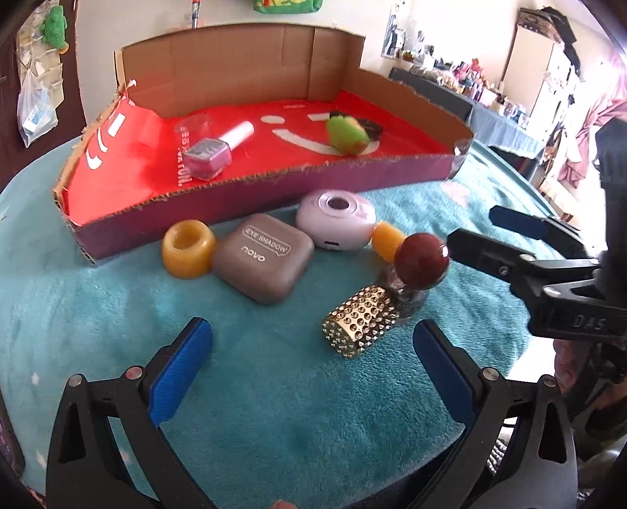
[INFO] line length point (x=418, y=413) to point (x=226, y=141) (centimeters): 24.3
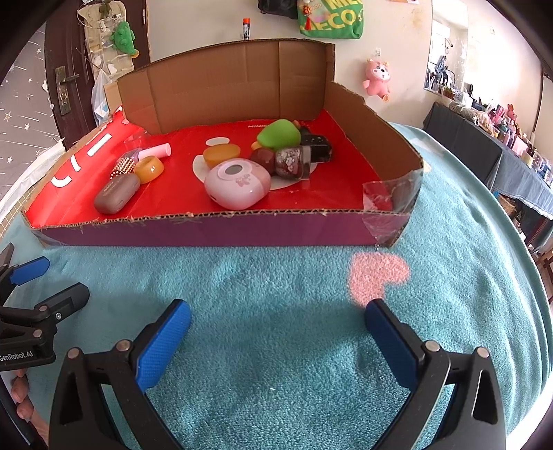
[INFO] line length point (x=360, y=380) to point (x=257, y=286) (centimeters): 7.8
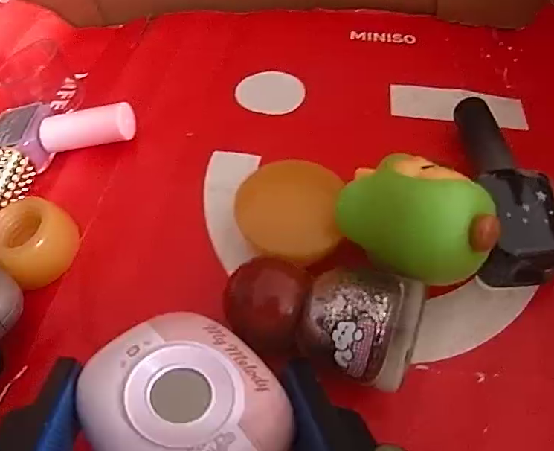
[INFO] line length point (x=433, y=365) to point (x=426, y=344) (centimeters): 0.7
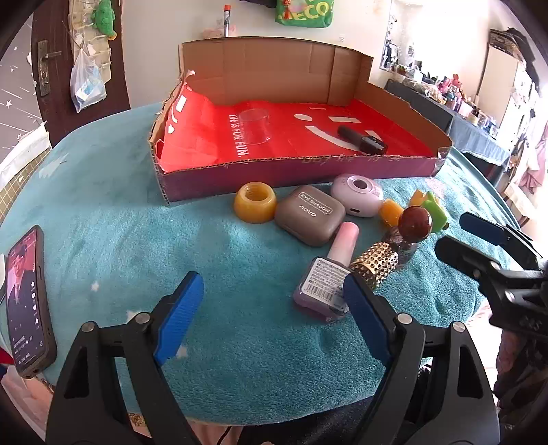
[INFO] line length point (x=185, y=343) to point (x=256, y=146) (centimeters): 21.9
